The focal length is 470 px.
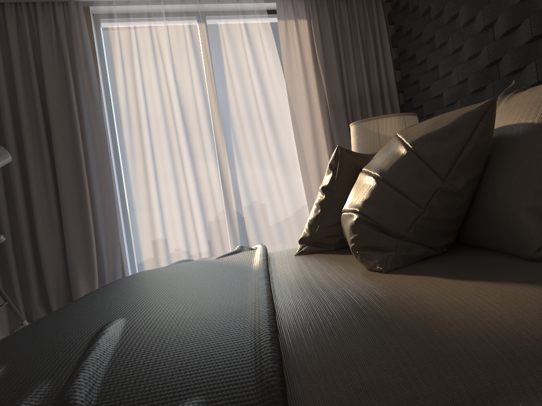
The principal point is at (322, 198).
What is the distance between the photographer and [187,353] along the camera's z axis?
73cm

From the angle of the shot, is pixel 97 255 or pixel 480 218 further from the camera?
pixel 97 255

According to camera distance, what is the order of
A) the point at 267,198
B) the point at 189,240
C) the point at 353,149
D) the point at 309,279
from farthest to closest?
the point at 267,198 > the point at 189,240 > the point at 353,149 > the point at 309,279

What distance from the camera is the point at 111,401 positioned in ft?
2.05

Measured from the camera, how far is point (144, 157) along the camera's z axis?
11.9 feet

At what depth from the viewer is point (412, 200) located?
4.01ft

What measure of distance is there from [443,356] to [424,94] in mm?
3107

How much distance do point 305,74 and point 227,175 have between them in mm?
1085

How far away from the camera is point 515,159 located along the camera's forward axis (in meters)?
1.12

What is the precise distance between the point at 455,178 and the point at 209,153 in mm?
2903

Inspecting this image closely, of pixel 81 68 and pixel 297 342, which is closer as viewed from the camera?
pixel 297 342

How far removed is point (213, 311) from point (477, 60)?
2326 mm

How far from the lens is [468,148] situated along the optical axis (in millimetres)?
1180

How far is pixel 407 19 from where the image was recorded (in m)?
3.61

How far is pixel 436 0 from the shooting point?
303cm

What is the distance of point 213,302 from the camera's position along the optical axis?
1.01 meters

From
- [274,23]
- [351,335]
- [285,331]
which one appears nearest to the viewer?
[351,335]

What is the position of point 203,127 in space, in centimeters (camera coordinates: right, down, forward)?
(-96, -58, 379)

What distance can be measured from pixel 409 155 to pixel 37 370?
3.08ft

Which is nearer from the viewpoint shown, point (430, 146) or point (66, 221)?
point (430, 146)

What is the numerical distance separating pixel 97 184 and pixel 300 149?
159 centimetres

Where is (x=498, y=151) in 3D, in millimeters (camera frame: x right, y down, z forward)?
(453, -121, 1197)

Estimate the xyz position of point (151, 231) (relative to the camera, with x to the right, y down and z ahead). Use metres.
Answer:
(-1.32, 0.26, 3.60)
